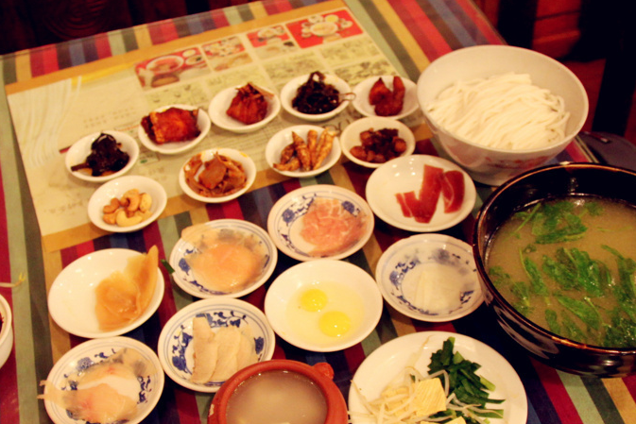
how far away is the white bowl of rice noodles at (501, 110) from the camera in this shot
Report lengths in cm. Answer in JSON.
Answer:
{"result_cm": 86.0}
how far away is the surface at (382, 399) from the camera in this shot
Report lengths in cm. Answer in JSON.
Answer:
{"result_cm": 67.1}
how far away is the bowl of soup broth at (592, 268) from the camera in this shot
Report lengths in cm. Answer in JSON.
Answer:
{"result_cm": 70.9}
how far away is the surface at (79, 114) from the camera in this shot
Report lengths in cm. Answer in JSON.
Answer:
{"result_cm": 95.1}
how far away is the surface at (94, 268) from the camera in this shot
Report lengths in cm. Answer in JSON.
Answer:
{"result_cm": 78.4}
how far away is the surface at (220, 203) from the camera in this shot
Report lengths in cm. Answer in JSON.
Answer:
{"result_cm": 85.3}
